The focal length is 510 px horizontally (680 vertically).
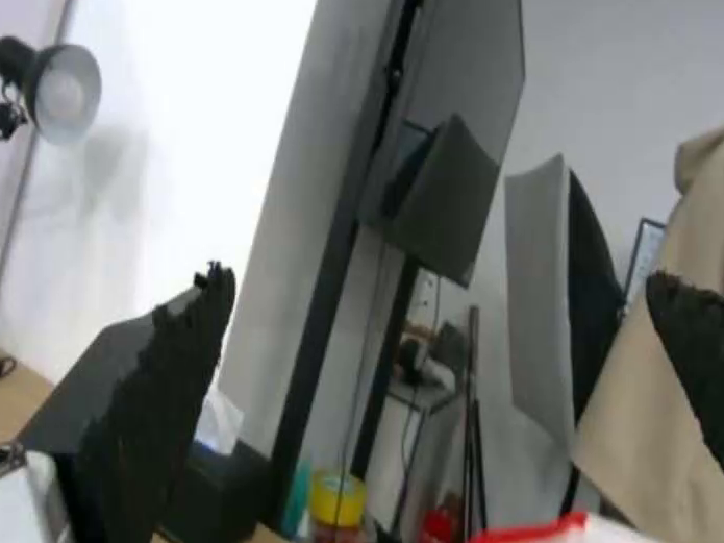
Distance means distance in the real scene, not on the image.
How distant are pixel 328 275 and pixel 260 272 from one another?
0.436ft

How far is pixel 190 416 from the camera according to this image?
0.109 metres

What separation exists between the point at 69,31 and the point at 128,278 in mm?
411

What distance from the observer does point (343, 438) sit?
4.493 feet

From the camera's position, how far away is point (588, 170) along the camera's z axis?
104.69 inches

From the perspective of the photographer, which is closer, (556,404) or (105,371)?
(105,371)

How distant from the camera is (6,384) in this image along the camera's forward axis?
3.091ft

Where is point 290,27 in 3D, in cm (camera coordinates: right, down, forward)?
(-11.8, -30.8, 86.5)

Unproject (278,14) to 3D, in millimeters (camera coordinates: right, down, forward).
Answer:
(-139, -329, 875)

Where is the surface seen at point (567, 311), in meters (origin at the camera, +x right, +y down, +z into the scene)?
(0.653, 0.093, 1.543)

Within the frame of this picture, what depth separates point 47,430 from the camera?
8.0 centimetres

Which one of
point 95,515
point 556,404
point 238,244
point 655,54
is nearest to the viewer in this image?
point 95,515

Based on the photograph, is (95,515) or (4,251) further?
(4,251)

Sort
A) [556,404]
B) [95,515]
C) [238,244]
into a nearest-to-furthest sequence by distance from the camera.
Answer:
[95,515] → [238,244] → [556,404]

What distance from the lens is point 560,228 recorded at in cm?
150.5

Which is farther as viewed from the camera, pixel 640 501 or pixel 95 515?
pixel 640 501

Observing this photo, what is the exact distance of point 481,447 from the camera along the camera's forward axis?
8.955ft

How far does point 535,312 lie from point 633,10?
1.721 metres

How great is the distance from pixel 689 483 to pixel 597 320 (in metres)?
0.797

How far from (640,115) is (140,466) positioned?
299.1 centimetres

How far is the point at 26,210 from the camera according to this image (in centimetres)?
107.5

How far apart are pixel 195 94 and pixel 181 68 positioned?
50 mm

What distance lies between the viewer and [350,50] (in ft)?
3.283
